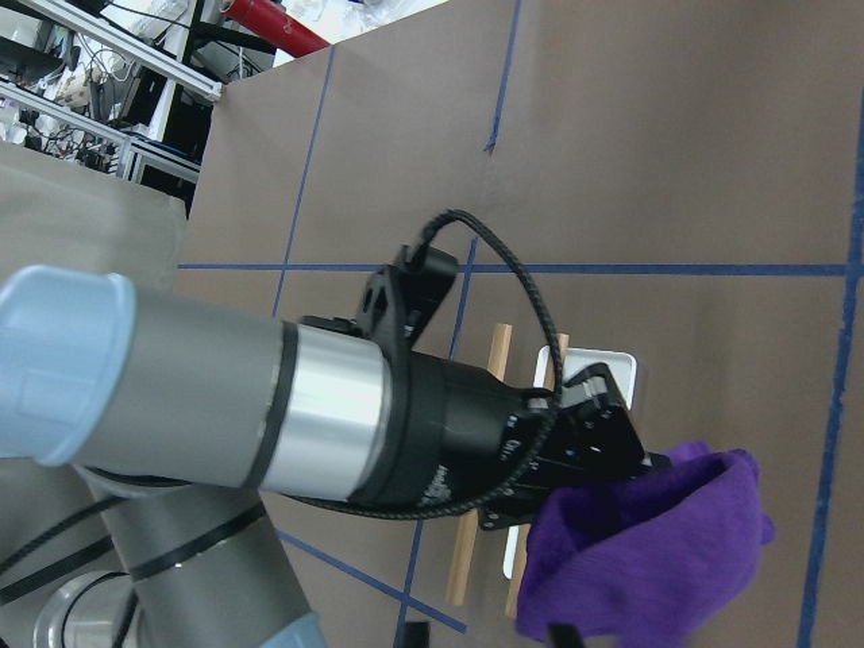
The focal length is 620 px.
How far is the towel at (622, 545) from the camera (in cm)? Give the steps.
Actual size ≈ 12.8 cm
Edges: (527, 545), (764, 545)
Size in pixels = 764 - 527 = 237 px
Distance = focal length * actual size / size in pixels = 620 * 12.8 / 237 = 33.5 cm
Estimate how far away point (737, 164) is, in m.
0.581
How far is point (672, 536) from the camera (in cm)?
32.8
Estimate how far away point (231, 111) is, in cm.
131.4
